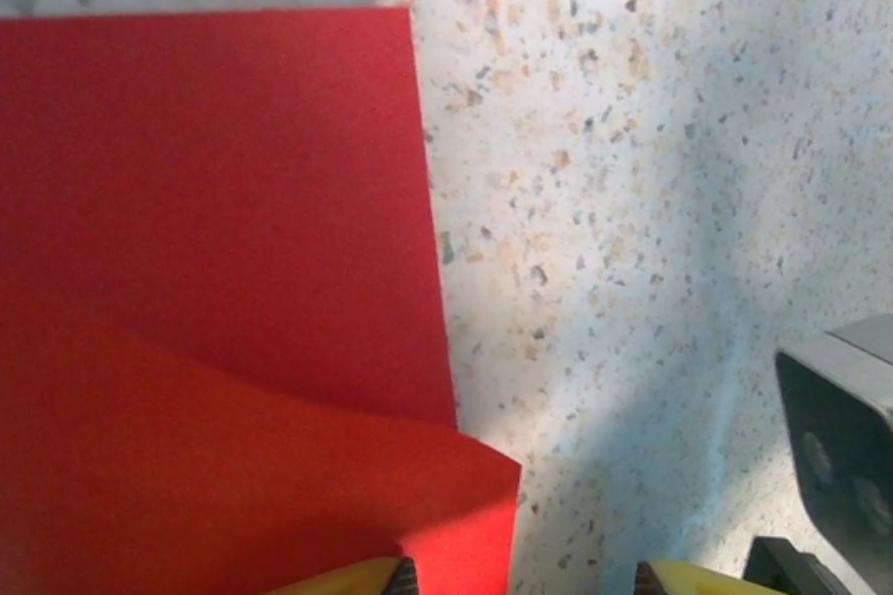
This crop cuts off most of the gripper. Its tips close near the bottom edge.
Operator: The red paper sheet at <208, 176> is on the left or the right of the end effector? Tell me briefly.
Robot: Left, that's it.
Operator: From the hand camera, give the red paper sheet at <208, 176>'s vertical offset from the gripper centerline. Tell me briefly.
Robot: 5.9 centimetres up in the tool frame.
